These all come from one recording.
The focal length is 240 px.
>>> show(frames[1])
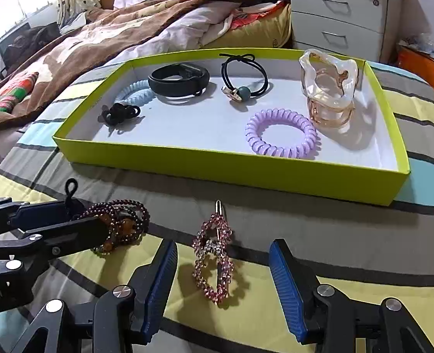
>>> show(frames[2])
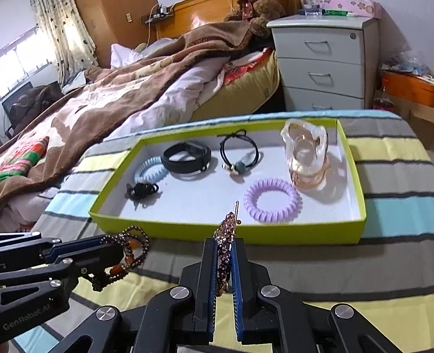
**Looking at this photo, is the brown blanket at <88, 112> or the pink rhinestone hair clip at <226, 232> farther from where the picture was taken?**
the brown blanket

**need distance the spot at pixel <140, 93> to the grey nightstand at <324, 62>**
0.740 m

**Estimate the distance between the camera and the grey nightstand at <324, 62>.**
0.785 m

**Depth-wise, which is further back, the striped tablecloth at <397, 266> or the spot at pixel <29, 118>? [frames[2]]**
the spot at pixel <29, 118>

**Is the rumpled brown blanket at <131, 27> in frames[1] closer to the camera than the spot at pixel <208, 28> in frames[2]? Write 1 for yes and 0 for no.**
1

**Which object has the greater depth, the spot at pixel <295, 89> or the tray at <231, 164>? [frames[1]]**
the spot at pixel <295, 89>

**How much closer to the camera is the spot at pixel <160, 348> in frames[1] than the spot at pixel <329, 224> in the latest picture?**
0.061 m

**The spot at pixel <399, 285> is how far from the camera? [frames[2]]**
0.127 m

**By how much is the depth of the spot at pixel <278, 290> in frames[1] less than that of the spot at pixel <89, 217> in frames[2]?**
0.194 m

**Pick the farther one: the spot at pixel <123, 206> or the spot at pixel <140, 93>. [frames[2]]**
the spot at pixel <140, 93>

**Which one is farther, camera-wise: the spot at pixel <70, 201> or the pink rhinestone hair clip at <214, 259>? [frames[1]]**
the spot at pixel <70, 201>

